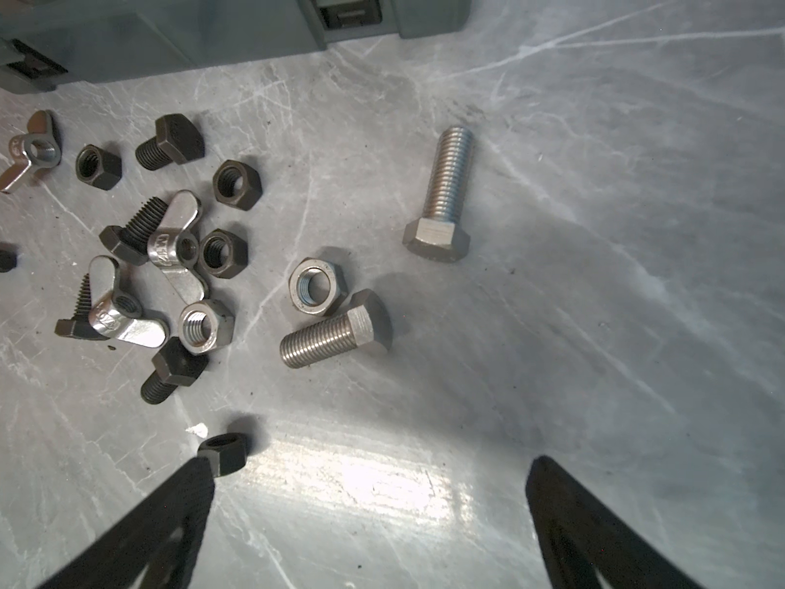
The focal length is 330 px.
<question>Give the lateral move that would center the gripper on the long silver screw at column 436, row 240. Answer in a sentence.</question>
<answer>The left/right displacement of the long silver screw at column 436, row 240 relative to the tool tip is 2.7 cm right.</answer>
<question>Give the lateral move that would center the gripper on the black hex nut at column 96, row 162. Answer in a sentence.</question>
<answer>The left/right displacement of the black hex nut at column 96, row 162 relative to the tool tip is 16.1 cm left.</answer>
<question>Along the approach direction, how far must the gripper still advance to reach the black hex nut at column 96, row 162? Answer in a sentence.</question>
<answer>The forward offset of the black hex nut at column 96, row 162 from the gripper's fingertips along the approach axis is 14.8 cm.</answer>
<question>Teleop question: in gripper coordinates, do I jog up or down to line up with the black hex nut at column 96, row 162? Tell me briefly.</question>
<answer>It's up in the gripper's frame.</answer>
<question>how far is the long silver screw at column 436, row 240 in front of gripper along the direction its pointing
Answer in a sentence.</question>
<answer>For the fingertips to be even with the long silver screw at column 436, row 240, the arm must advance 5.7 cm.</answer>
